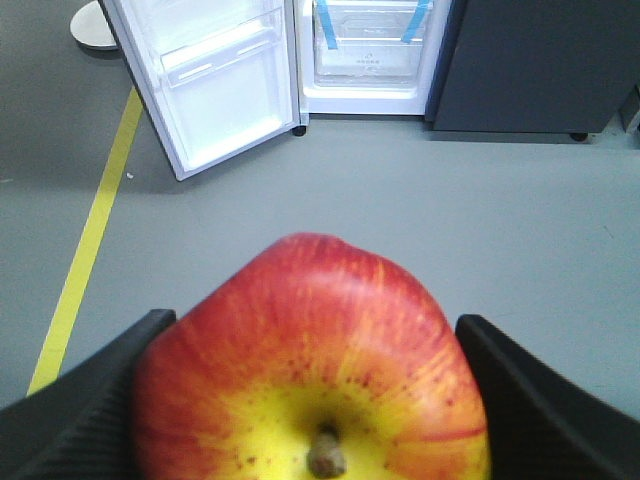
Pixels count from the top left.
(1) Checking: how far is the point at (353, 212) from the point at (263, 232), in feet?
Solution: Close to 0.8 ft.
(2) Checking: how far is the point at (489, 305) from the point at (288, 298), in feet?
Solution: Close to 3.8 ft.
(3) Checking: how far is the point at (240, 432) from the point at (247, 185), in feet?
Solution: Close to 4.2 ft.
